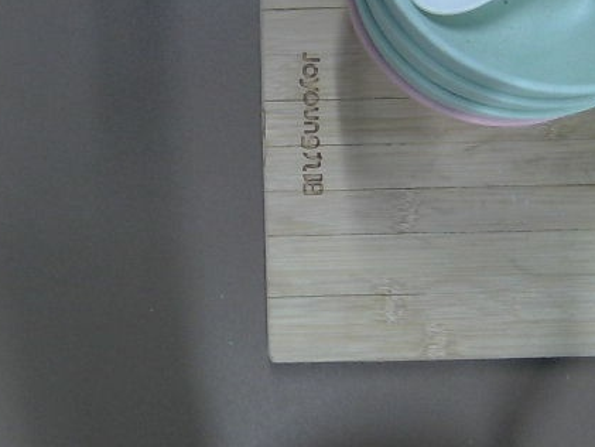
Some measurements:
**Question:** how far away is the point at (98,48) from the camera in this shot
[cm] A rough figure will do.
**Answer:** 33 cm.

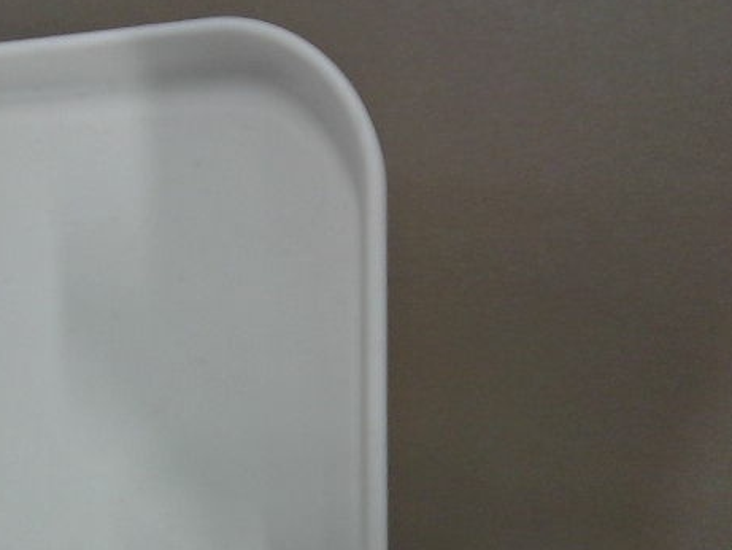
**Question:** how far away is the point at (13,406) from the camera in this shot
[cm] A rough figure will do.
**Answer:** 19 cm.

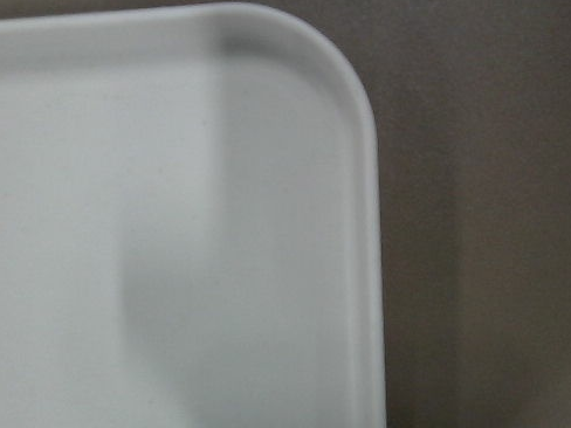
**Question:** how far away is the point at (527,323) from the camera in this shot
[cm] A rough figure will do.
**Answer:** 14 cm.

